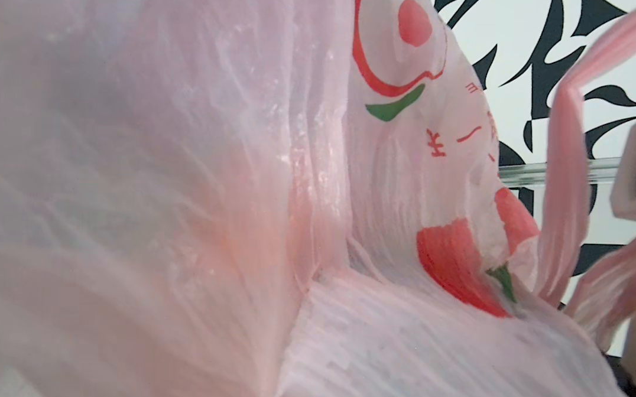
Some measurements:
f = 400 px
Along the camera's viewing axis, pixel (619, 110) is 33.5 in out.
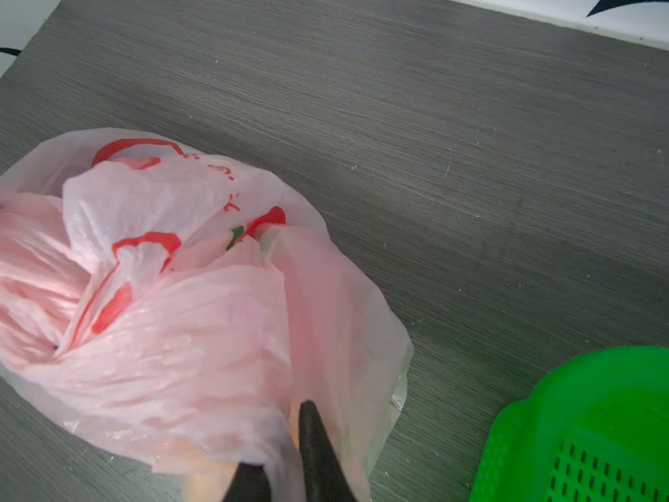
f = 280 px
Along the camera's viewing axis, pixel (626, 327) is 9.3 in out.
